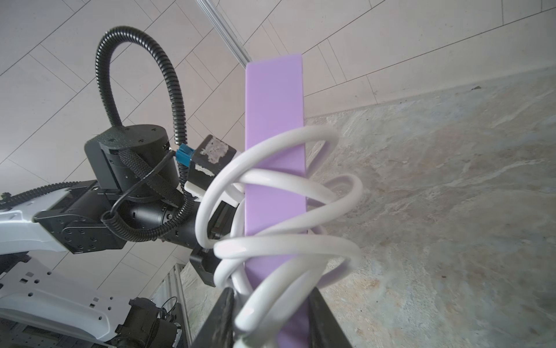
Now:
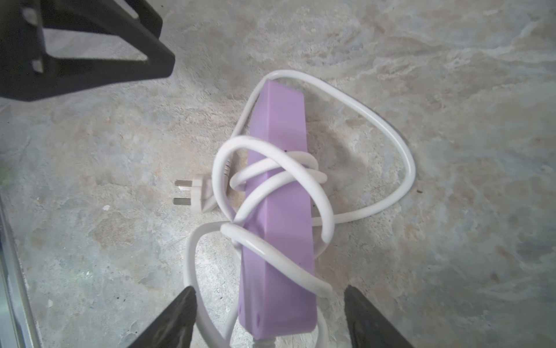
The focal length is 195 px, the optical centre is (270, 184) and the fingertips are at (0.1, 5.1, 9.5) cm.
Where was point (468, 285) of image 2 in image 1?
[515, 342]
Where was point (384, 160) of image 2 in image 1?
[412, 261]
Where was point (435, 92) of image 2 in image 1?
[427, 214]
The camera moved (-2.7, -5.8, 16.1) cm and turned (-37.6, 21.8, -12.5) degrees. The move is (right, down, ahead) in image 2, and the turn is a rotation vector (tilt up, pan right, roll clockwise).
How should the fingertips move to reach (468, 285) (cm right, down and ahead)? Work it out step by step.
In image 1: (515, 342)
Lens distortion: small
With the camera's turn undone = (515, 342) rotated by (37.6, -21.8, 12.5) degrees = (341, 195)
Parallax in x = 341 - 468 = -127 px
Pixels from centre = 341 - 270 = 71 px
Depth = (focal length * move right - pixels from centre * move ahead) / parallax = (195 * (-2.7) - 71 * 16.1) / (-127) = (-526.5 - 1143.1) / (-127) = -1669.6 / (-127) = 13.1 cm
Right of the camera: about 13.4 cm
Down from the camera: about 6.3 cm
Offset = (right, down, depth) - fingertips = (13.4, 6.3, 13.1) - (0.1, 5.1, 9.5) = (13.3, 1.2, 3.6) cm
Is that point where the fingertips would close? no
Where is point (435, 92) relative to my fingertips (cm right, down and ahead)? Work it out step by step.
In image 1: (427, 214)
Lens distortion: small
With the camera's turn undone = (427, 214) rotated by (37.6, -21.8, 12.5) degrees = (340, 107)
Parallax in x = 340 - 435 = -95 px
Pixels from centre = 340 - 270 = 70 px
Depth = (focal length * move right - pixels from centre * move ahead) / parallax = (195 * (-2.7) - 70 * 16.1) / (-95) = (-526.5 - 1127) / (-95) = -1653.5 / (-95) = 17.4 cm
Right of the camera: about 14.8 cm
Down from the camera: about -7.7 cm
Offset = (right, down, depth) - fingertips = (14.8, -7.7, 17.4) - (0.1, 5.1, 9.5) = (14.7, -12.8, 7.9) cm
Is that point where the fingertips would close? no
